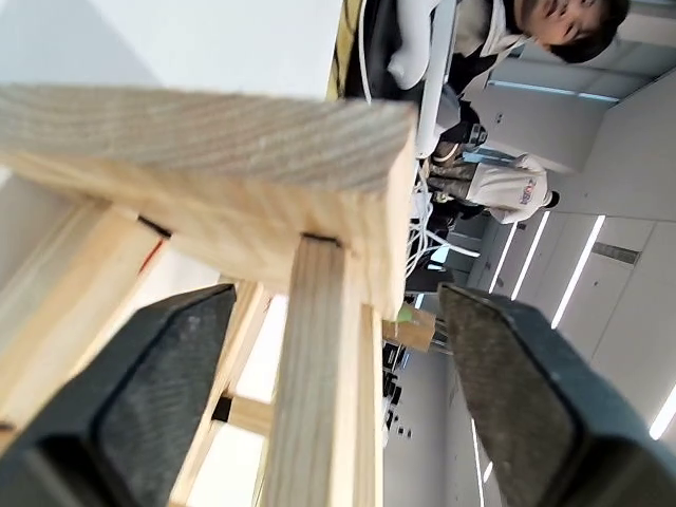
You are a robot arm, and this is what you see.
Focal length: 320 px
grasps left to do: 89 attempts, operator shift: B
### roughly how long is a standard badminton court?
A badminton court is about 13.4 metres long.

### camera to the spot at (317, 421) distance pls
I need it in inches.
Around 2.8 inches.

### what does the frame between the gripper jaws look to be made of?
It looks like pale wood with visible grain.

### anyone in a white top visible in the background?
Yes, there is

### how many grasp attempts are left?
89 attempts

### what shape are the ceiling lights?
Long, thin straight strips

